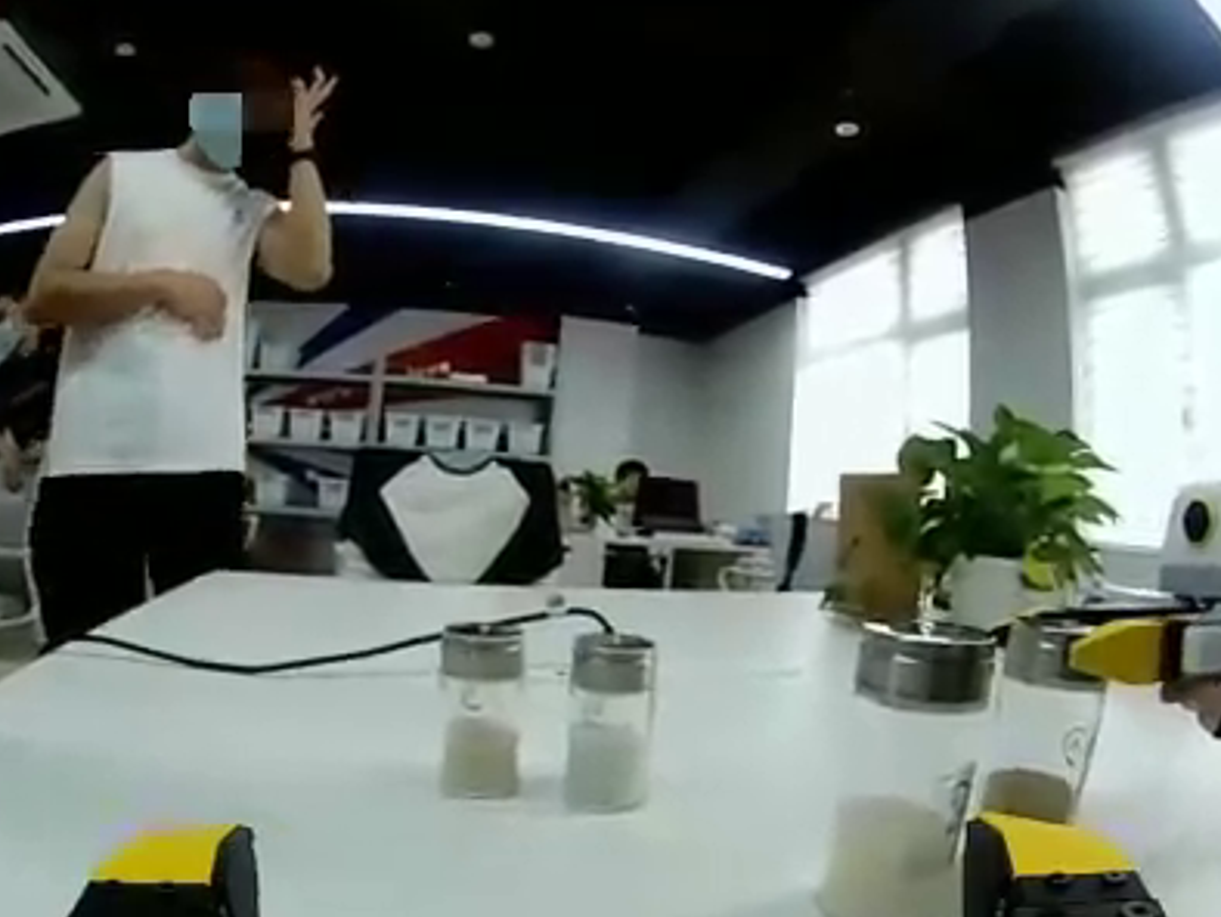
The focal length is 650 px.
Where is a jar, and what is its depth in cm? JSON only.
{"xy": [612, 683], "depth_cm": 32.1}
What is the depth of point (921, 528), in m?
0.947
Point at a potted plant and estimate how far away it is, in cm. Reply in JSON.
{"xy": [999, 506], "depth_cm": 82.7}
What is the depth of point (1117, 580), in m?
1.970
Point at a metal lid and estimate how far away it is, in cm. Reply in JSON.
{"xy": [937, 667], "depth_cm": 20.7}
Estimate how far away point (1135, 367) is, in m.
1.902
